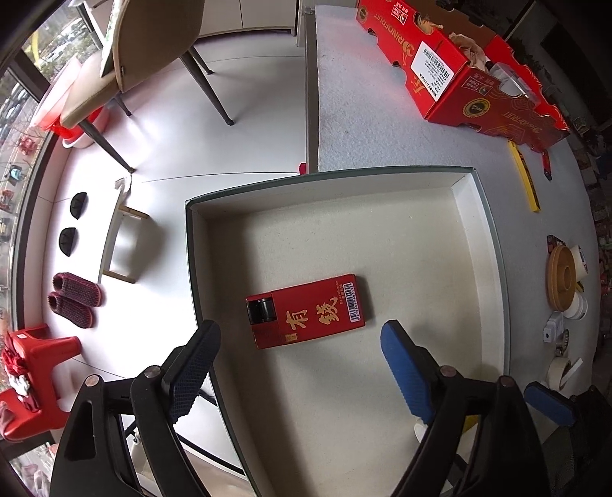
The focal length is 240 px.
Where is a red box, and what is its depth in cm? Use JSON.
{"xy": [324, 307], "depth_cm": 13.6}
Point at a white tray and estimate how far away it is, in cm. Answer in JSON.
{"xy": [317, 418], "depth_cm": 13.6}
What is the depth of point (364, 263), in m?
0.152
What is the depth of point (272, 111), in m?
0.765
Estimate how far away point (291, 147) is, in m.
0.746
